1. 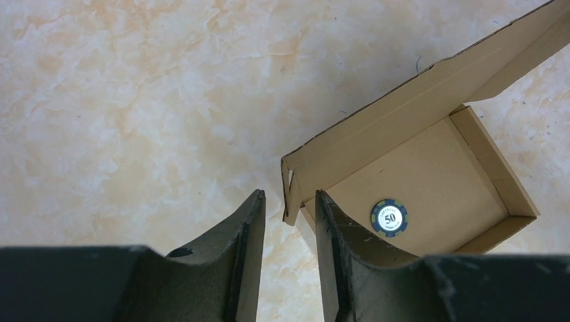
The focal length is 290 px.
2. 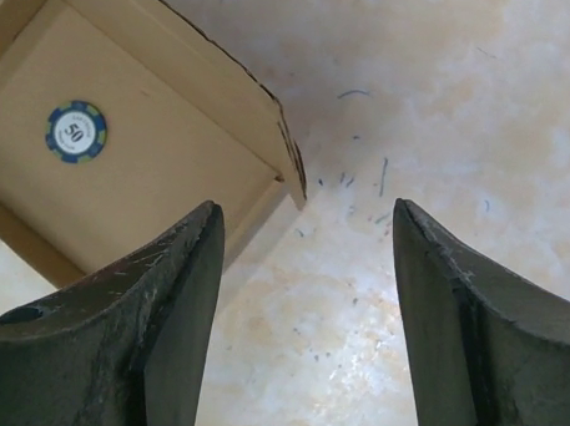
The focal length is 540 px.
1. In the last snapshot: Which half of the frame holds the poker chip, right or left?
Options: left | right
left
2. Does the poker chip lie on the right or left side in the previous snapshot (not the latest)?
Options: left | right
right
